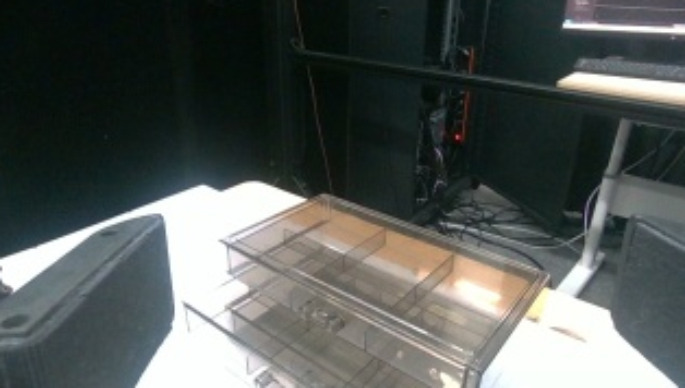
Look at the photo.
Say how far the drawer box seen at (367, 321) is from the spot at pixel (507, 118).
roughly 194.8 cm
Distance of the drawer box seen at (367, 321) from camera < 14 cm?
No
Range to the spot at pixel (561, 343)?
Depth: 44.4 cm.
